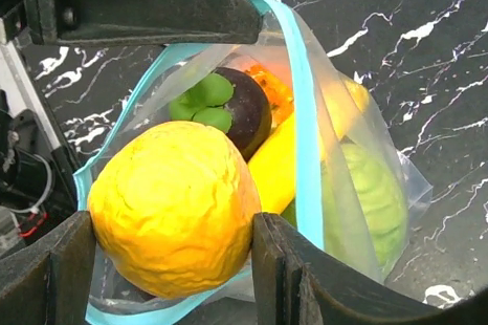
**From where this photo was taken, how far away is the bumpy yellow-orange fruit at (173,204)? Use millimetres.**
131 millimetres

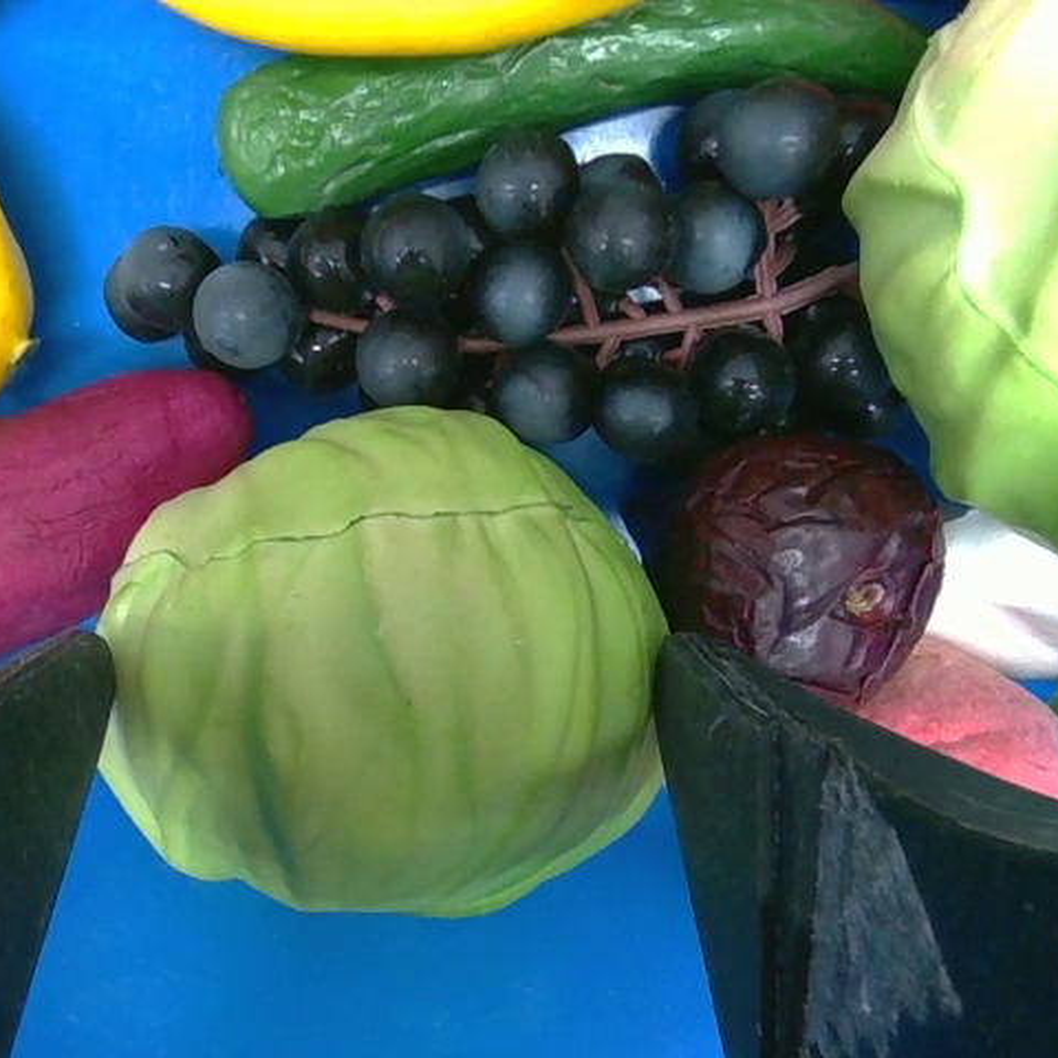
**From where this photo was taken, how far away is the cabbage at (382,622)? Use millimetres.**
127 millimetres

